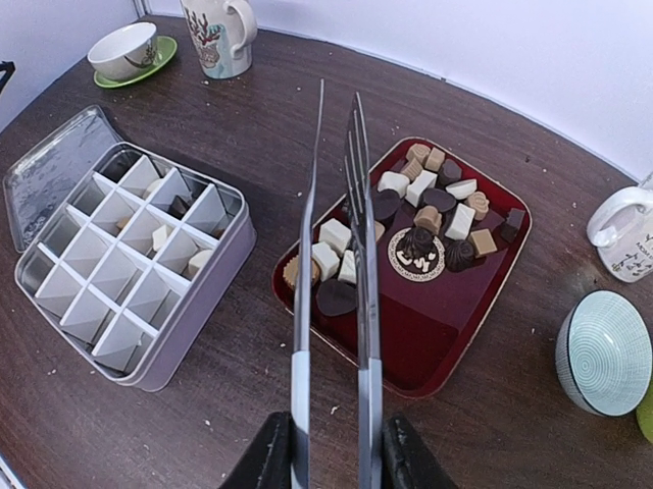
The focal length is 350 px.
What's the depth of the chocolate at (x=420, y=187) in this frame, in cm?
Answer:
33.0
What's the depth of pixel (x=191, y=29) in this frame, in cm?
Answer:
37.4
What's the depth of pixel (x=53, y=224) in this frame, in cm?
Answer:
26.3
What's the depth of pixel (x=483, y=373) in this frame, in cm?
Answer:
26.4
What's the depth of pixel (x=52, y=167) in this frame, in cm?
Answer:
36.1
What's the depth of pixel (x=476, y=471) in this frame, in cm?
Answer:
22.2
